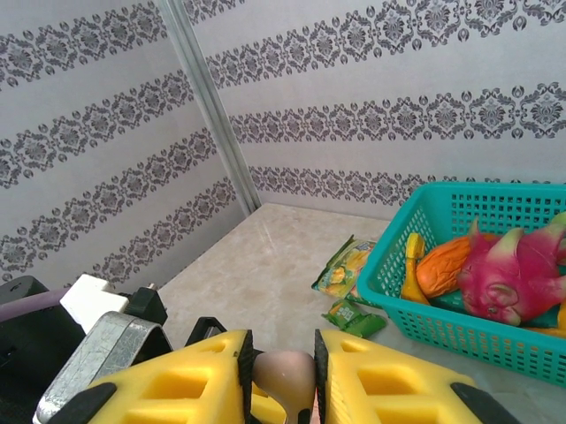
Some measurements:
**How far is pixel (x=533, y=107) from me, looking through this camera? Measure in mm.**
431 mm.

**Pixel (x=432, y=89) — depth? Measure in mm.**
497 mm.

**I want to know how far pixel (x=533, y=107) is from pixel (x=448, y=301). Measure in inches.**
11 in.

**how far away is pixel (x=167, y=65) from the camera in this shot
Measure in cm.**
74 cm.

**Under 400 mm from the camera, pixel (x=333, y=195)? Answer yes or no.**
No.

